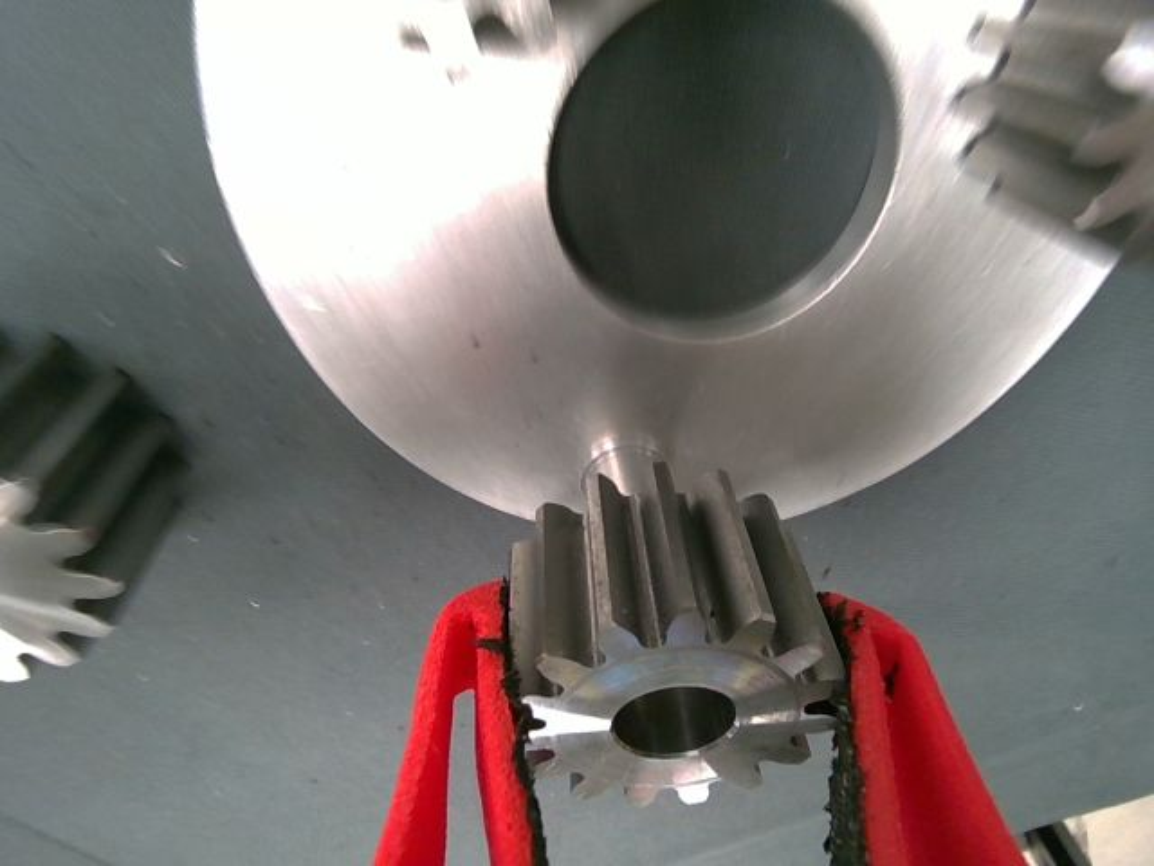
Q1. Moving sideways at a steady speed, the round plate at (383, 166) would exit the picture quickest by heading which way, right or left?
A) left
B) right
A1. A

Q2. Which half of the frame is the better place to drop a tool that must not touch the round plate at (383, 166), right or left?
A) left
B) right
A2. B

